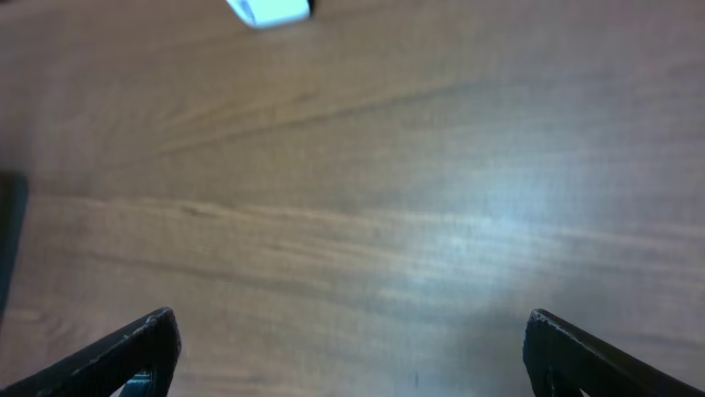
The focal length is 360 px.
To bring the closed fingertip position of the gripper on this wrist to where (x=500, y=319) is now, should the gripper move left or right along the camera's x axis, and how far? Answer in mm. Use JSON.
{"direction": "right", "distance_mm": 115}

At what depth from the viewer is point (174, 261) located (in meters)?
0.407

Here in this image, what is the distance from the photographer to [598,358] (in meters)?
0.067

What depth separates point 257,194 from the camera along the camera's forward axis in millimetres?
378

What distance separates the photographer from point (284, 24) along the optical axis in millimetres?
408

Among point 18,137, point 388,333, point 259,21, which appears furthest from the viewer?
point 18,137

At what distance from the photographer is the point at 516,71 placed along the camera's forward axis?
299mm

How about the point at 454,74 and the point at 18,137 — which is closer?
the point at 454,74

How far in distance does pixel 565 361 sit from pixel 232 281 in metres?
0.343

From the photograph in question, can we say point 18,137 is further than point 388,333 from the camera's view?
Yes

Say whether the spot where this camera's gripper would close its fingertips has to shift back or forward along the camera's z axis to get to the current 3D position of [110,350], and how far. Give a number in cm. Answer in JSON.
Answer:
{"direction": "back", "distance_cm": 2.5}

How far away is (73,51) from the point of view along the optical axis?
574 millimetres

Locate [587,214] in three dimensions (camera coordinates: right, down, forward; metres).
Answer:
(0.175, 0.013, 0.261)

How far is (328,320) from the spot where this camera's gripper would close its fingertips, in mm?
241

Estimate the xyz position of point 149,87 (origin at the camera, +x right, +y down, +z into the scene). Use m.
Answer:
(-0.271, -0.148, 0.481)

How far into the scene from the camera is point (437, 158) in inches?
12.27

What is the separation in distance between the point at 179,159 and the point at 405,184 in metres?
0.285

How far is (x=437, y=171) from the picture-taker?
30.9 cm

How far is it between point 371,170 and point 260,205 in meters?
0.126

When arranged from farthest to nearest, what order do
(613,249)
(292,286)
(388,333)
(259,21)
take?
(259,21), (292,286), (388,333), (613,249)

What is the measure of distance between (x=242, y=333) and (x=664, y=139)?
38.9 cm

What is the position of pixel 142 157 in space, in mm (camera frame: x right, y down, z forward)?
(-268, -52, 460)

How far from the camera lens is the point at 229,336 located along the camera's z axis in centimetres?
36.0

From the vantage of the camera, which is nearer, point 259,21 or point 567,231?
point 567,231

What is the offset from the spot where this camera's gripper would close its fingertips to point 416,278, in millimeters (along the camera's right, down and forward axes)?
(57, 33, 205)

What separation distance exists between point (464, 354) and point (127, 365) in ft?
0.846

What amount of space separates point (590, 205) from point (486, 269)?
8.9 centimetres
